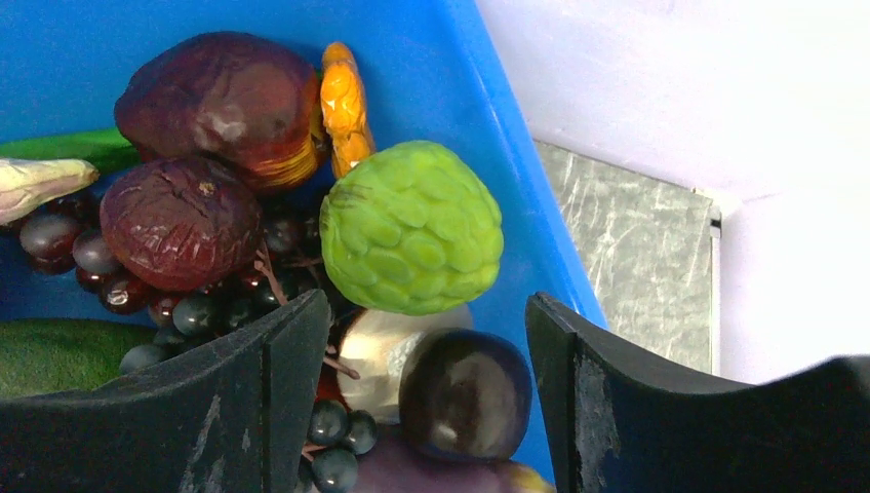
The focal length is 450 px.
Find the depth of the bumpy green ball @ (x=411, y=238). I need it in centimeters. Its depth is about 15.6 centimeters.
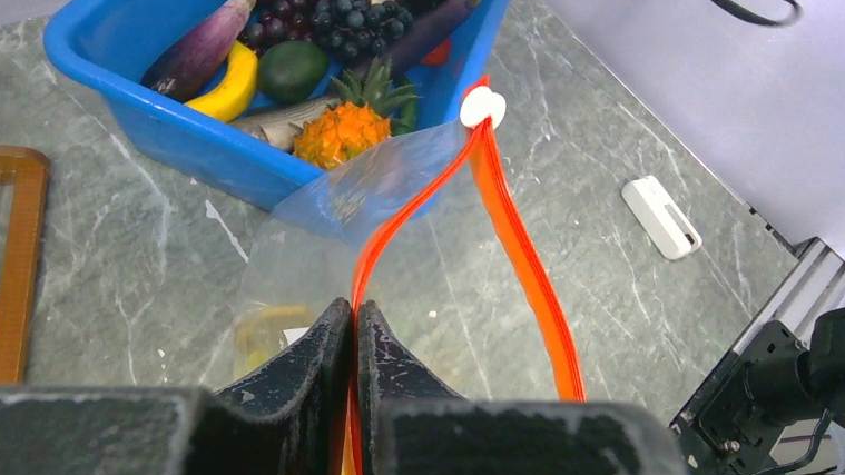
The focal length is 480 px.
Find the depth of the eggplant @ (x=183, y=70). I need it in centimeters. Its depth is about 44.3 centimeters.
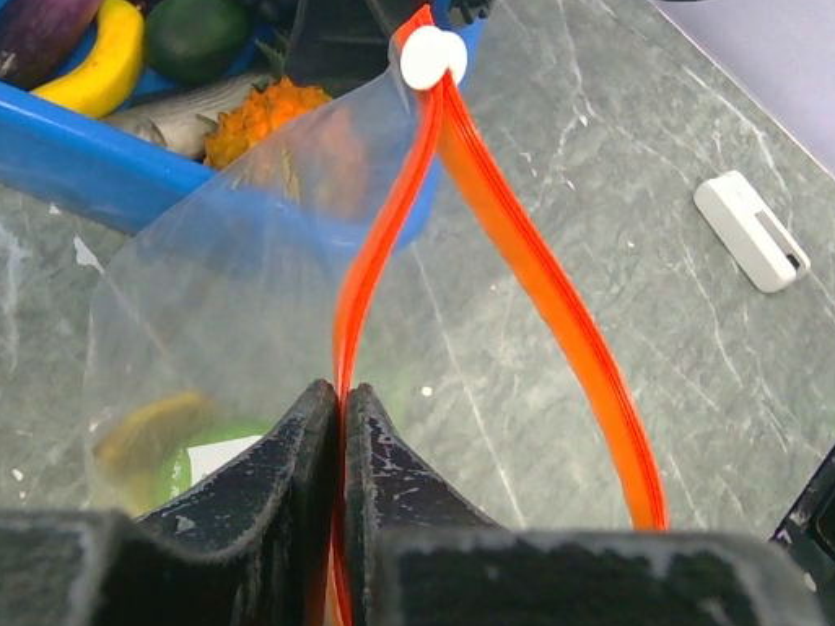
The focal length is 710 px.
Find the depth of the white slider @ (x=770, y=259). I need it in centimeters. Its depth is about 55.3 centimeters.
